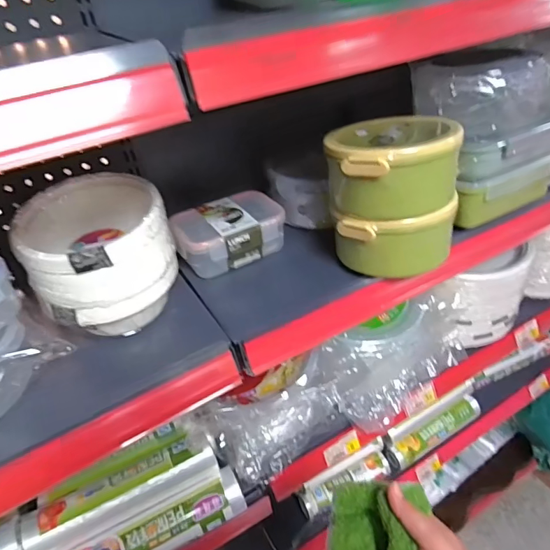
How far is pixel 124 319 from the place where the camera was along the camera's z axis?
0.477 meters

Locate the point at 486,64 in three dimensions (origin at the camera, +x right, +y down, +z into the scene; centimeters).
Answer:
(26.6, -26.6, 54.5)

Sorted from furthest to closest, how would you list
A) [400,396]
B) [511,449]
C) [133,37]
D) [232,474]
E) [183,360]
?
[511,449], [400,396], [232,474], [133,37], [183,360]

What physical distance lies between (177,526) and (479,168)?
611mm

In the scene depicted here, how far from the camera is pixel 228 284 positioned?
2.030 feet

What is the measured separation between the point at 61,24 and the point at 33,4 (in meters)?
0.032

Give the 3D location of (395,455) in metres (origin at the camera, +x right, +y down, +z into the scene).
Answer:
(0.258, 0.386, 0.939)

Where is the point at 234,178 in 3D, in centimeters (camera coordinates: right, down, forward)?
(-7.1, -17.0, 75.5)

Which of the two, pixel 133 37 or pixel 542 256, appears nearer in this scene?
pixel 133 37

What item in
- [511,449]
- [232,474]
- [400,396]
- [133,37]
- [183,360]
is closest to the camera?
[183,360]

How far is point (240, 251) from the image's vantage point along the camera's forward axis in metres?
0.580

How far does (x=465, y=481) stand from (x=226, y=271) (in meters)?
1.094

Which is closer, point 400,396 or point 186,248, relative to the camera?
point 186,248

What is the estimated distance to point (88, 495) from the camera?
56.8cm

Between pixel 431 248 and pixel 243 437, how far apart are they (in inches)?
15.21

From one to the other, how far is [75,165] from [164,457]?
1.374 ft

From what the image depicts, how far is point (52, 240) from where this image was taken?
50.3 centimetres

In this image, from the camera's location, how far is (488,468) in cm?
126.1

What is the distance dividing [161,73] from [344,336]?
0.487m

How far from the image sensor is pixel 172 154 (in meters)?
0.722

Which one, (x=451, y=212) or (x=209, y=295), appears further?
(x=209, y=295)

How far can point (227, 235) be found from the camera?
562mm

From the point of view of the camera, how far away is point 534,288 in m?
0.881
